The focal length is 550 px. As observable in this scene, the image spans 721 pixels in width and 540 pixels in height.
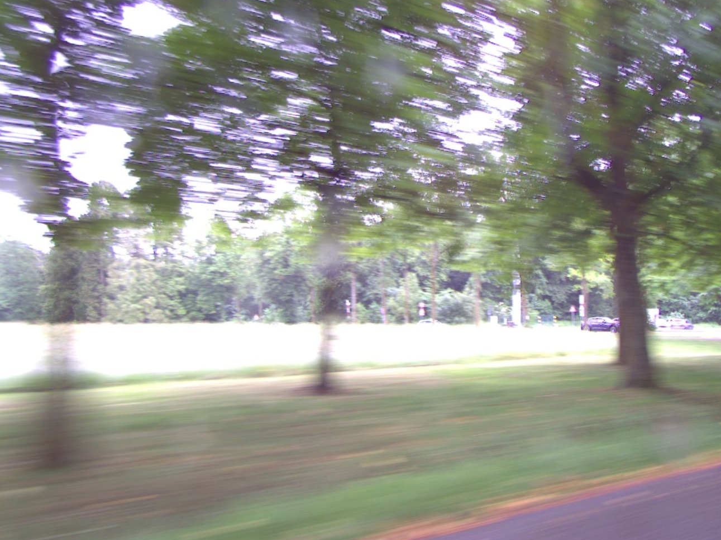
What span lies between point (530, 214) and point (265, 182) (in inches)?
338

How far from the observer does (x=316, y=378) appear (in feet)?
38.5

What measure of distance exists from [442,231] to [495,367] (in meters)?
4.17

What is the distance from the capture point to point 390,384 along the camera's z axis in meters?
11.6

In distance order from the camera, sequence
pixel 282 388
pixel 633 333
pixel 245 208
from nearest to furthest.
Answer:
pixel 633 333, pixel 282 388, pixel 245 208

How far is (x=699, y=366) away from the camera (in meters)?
14.4

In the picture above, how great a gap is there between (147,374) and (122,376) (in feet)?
2.10

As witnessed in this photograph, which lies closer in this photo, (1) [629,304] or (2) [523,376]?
(1) [629,304]

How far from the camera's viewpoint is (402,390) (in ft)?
34.2

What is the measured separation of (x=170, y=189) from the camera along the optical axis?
11976 millimetres

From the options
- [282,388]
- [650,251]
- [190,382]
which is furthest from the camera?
[650,251]

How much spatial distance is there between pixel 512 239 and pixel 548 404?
13031 millimetres

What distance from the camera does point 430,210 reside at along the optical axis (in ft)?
43.1

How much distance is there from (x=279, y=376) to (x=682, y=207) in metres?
14.9

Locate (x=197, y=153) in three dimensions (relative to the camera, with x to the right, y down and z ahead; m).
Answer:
(-3.23, -2.22, 11.35)

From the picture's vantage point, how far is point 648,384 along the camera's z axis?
977 cm

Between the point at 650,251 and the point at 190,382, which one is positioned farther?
the point at 650,251

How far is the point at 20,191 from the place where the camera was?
11.3 m

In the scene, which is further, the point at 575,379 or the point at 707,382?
the point at 575,379

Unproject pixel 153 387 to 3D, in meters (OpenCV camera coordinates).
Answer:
(-4.47, 2.46, 12.15)

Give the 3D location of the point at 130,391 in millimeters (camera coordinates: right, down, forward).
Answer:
(-4688, 2395, 11505)

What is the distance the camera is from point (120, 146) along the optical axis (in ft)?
33.4

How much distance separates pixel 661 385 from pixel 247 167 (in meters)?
11.4
